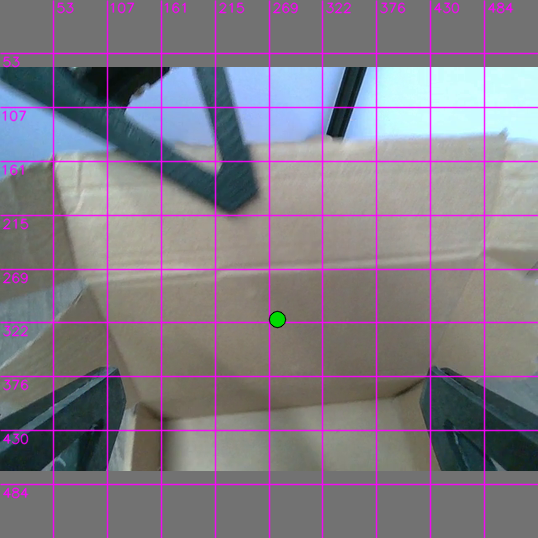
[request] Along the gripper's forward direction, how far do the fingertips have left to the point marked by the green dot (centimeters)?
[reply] 5.8cm
